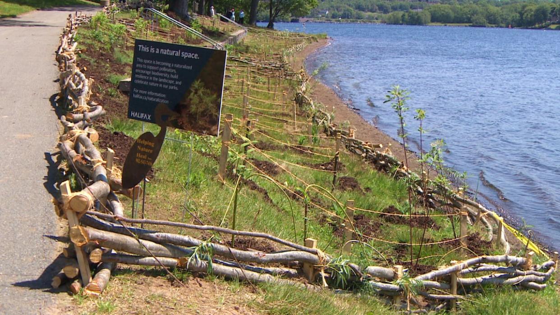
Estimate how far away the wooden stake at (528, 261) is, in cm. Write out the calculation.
Endpoints: (529, 251), (527, 270)
True span ≈ 24.7 cm
Apparent span = √((529 − 527)² + (270 − 251)²) = 19 px
Focal length ≈ 670 px
Depth = focal length × true span / apparent span = 670 × 24.7 / 19 = 871.0 cm
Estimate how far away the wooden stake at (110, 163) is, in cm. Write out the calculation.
Endpoints: (111, 149), (108, 179)
True span ≈ 32.6 cm
Apparent span = √((111 − 108)² + (179 − 149)²) = 30 px
Depth = focal length × true span / apparent span = 670 × 32.6 / 30 = 728.1 cm
